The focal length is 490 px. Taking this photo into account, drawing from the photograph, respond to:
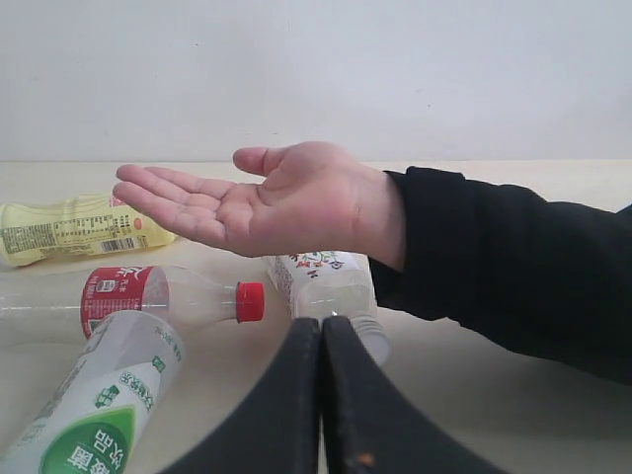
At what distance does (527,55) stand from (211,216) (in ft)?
1.614

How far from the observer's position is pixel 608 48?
58.7cm

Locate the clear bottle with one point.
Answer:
[326,286]

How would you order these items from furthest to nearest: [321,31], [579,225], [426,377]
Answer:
[321,31], [426,377], [579,225]

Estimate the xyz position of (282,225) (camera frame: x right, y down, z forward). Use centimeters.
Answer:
(-1.7, 0.4, 25.3)

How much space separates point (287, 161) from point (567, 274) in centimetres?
15.6

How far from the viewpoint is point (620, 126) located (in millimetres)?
643

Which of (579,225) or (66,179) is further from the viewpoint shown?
(66,179)

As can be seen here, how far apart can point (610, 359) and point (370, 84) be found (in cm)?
45.5

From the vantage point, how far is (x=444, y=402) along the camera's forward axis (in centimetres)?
34.3

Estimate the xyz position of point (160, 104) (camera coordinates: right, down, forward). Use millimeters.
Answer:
(-208, -153, 659)

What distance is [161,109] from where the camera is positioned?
663 millimetres

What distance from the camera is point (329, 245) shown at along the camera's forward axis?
0.842 ft

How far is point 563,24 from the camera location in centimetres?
57.3

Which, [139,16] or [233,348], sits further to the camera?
[139,16]

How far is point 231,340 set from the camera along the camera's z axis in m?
0.398

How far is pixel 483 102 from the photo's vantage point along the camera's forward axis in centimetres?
63.2

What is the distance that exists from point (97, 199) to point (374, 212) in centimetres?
34.1
